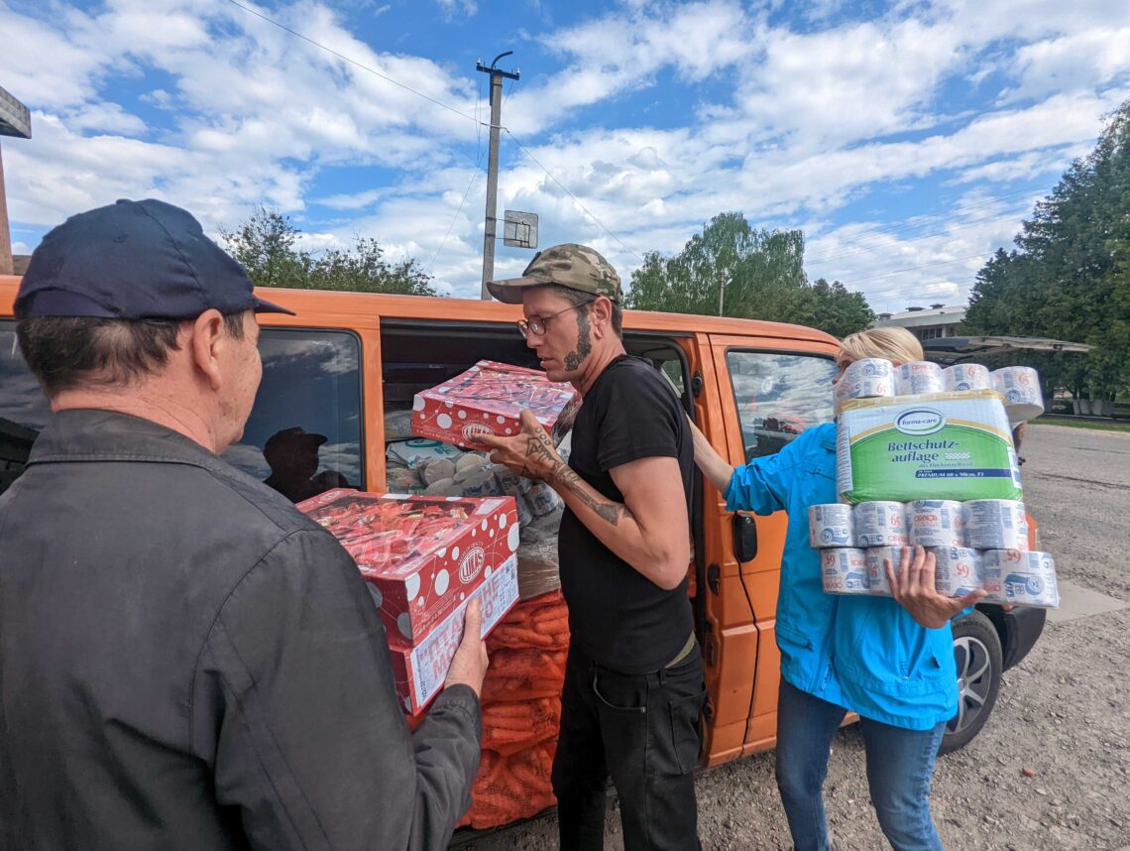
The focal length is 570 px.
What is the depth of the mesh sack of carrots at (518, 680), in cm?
200.6
